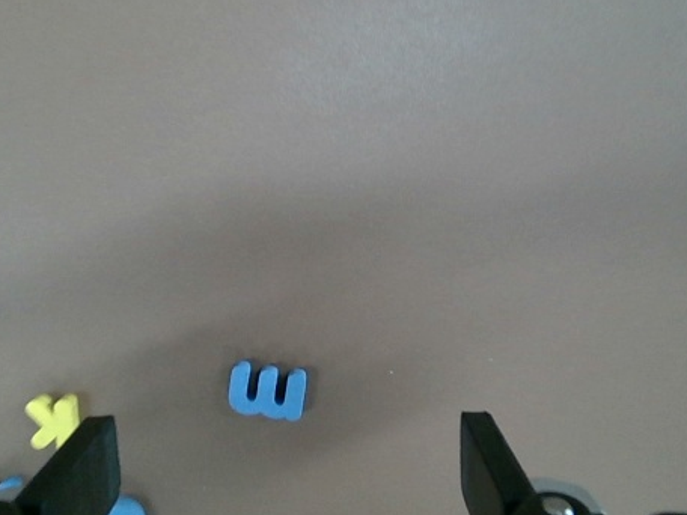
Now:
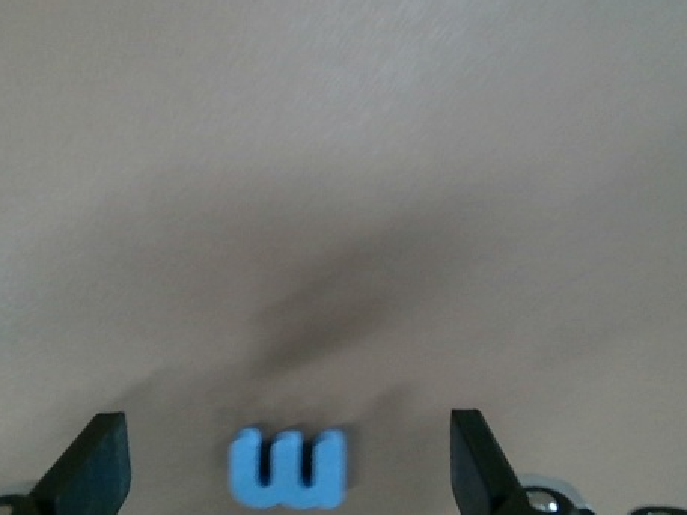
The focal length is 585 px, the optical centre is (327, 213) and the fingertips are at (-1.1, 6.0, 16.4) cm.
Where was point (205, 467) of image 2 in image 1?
[213, 383]
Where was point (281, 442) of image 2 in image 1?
[265, 372]
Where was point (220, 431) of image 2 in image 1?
[224, 361]
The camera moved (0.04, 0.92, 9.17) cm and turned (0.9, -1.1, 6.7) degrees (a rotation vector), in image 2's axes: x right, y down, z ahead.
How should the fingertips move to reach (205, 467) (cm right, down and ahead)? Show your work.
Match in image 1: (213, 383)
Lens distortion: small
With the camera's turn undone = (213, 383) rotated by (-0.9, 1.1, -6.7) degrees = (245, 404)
Parallax in y = 404 - 467 = -63 px
Pixels from centre = 404 - 213 = 191 px
Depth = (focal length * move down - pixels from centre * move ahead) / parallax = (585 * 0.92 - 191 * 9.17) / (-63) = (538.2 - 1751.47) / (-63) = -1213.27 / (-63) = 19.3 cm
Right of the camera = (x - centre x) * depth / focal length = (205 - 327) * 19.3 / 585 = -4.0 cm
Down from the camera = (y - centre y) * depth / focal length = (467 - 213) * 19.3 / 585 = 8.4 cm
From the fingertips = (right, down, depth) - fingertips = (-4.0, 8.4, 19.3) - (-1.1, 6.0, 16.4) = (-2.9, 2.4, 2.9) cm
Between the fingers? no
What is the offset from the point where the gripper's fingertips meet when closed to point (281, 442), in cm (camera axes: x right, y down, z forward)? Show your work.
Match in image 1: (265, 372)
Lens distortion: small
With the camera's turn undone = (265, 372) rotated by (-0.9, 1.1, -6.7) degrees = (296, 387)
Parallax in y = 387 - 442 = -55 px
Pixels from centre = 387 - 213 = 174 px
Depth = (focal length * move down - pixels from centre * move ahead) / parallax = (585 * 0.92 - 174 * 9.17) / (-55) = (538.2 - 1595.58) / (-55) = -1057.38 / (-55) = 19.2 cm
Right of the camera = (x - centre x) * depth / focal length = (281 - 327) * 19.2 / 585 = -1.5 cm
Down from the camera = (y - centre y) * depth / focal length = (442 - 213) * 19.2 / 585 = 7.5 cm
From the fingertips = (right, down, depth) - fingertips = (-1.5, 7.5, 19.2) - (-1.1, 6.0, 16.4) = (-0.4, 1.5, 2.8) cm
Between the fingers? no
